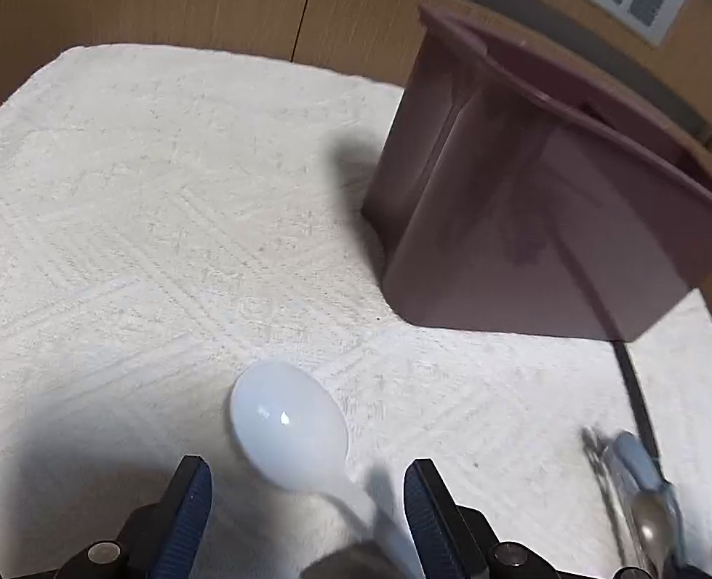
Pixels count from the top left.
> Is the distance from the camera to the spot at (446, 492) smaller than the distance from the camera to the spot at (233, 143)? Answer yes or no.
yes
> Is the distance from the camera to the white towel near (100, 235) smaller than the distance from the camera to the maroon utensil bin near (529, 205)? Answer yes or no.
no
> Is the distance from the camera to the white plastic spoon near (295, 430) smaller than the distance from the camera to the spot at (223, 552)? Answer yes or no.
no
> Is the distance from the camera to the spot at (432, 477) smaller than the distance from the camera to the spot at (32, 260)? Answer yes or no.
yes
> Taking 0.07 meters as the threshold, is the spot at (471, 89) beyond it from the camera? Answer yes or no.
yes
